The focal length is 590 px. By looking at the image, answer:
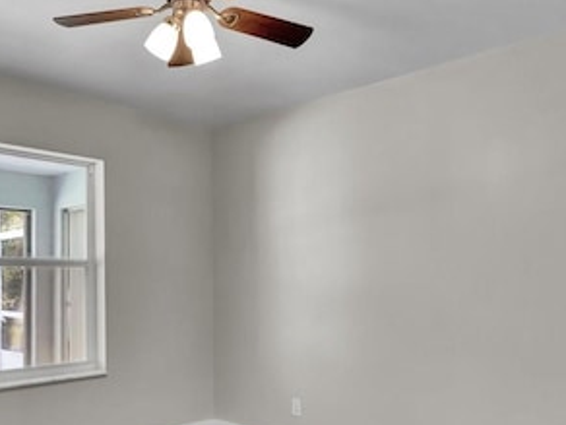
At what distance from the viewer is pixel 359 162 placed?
3.87 m

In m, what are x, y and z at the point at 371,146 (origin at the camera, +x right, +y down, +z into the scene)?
(0.54, -0.40, 3.83)

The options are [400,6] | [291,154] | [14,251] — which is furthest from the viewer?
[291,154]

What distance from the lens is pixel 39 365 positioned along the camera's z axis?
364 centimetres

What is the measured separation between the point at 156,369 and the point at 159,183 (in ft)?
4.56

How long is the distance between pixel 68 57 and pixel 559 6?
243 centimetres

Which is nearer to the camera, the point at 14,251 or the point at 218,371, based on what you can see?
the point at 14,251

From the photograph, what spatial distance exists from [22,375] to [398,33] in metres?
2.96

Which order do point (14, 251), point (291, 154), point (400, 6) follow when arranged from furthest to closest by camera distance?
point (291, 154) → point (14, 251) → point (400, 6)

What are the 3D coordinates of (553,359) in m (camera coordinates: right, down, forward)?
(1.34, 0.75, 3.00)

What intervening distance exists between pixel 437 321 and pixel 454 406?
49cm

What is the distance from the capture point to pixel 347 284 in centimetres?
385

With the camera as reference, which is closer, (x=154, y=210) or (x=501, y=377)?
(x=501, y=377)

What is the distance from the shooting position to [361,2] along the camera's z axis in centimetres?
277

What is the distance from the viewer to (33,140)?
361 cm

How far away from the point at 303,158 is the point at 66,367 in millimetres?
2162

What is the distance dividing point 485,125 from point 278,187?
59.1 inches

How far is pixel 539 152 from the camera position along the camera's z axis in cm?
315

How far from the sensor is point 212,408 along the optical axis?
455 centimetres

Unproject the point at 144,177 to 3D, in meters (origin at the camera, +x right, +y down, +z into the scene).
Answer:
(-1.03, -0.25, 4.28)

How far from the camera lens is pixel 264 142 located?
174 inches

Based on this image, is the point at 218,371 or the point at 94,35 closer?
the point at 94,35

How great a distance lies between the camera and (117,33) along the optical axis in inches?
117
